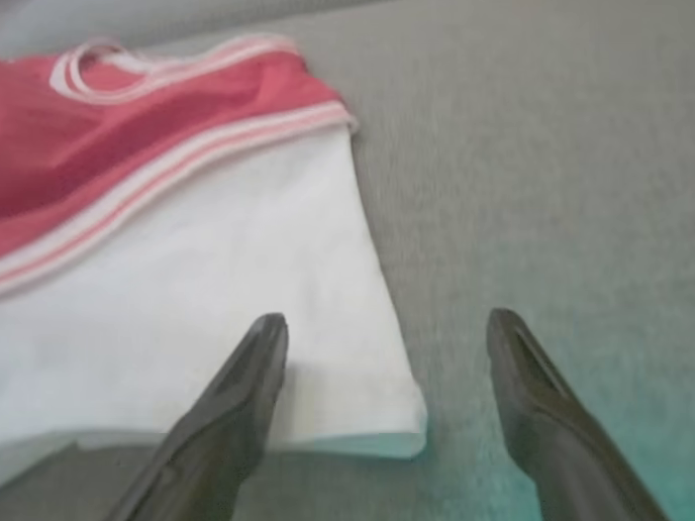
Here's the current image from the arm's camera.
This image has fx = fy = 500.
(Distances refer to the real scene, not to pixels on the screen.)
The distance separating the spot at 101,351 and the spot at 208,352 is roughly 3 cm.
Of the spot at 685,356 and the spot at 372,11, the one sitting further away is the spot at 372,11.
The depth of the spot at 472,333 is 12 cm.
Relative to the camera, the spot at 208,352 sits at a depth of 12 cm.
